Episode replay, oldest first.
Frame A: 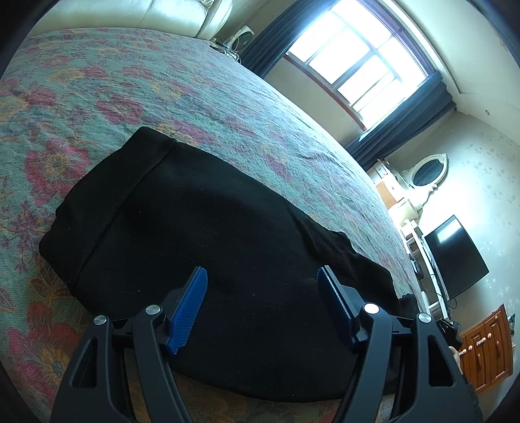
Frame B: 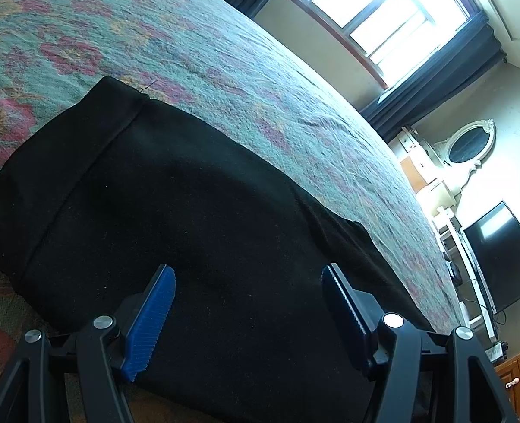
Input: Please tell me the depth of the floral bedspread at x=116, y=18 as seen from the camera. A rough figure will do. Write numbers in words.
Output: twenty-eight centimetres
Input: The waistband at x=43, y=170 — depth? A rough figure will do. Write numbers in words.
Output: eleven centimetres
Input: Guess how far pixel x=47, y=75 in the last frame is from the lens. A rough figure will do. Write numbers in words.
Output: fifteen centimetres
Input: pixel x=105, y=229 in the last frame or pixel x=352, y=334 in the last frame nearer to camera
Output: pixel x=352, y=334 in the last frame
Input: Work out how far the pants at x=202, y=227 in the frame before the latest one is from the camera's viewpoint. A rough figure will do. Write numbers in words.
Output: fifteen centimetres
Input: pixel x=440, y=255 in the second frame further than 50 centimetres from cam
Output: yes
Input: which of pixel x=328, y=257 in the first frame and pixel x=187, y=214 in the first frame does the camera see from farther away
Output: pixel x=328, y=257 in the first frame
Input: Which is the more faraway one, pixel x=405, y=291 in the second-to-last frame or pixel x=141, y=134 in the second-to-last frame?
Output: pixel x=405, y=291 in the second-to-last frame
